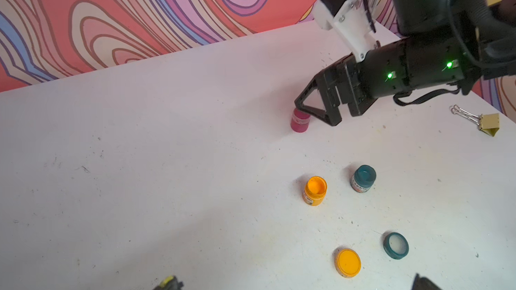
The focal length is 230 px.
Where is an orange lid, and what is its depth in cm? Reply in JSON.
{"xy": [348, 263], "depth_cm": 30.9}
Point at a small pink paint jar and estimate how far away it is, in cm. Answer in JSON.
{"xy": [300, 121], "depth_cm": 41.5}
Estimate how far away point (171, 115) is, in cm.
41.2
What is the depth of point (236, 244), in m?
0.310
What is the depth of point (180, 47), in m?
0.525
